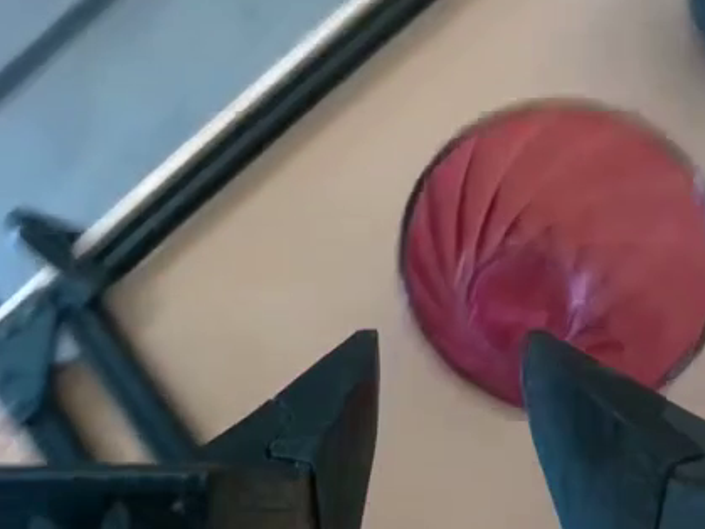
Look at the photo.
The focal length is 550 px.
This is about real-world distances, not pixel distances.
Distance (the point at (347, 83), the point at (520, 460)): 10.2 inches
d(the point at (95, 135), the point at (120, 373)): 50.8 inches
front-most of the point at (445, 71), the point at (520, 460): the point at (520, 460)
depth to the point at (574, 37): 13.1 inches
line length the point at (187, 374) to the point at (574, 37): 12.9 inches
